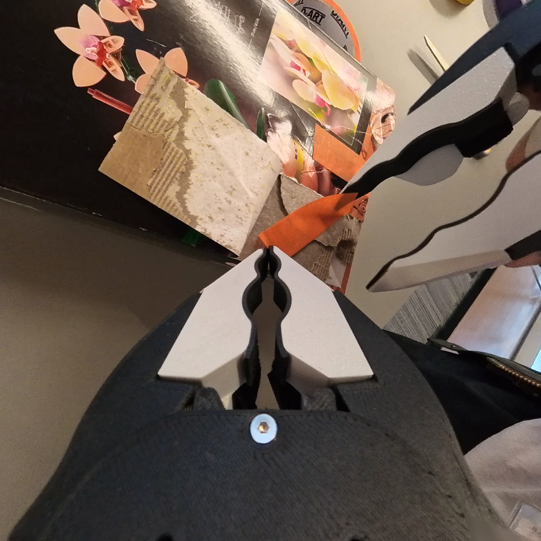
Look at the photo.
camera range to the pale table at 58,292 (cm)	16
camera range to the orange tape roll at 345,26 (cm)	23
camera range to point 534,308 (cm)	178
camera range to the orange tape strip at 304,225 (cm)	16
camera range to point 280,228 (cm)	15
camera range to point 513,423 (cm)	22
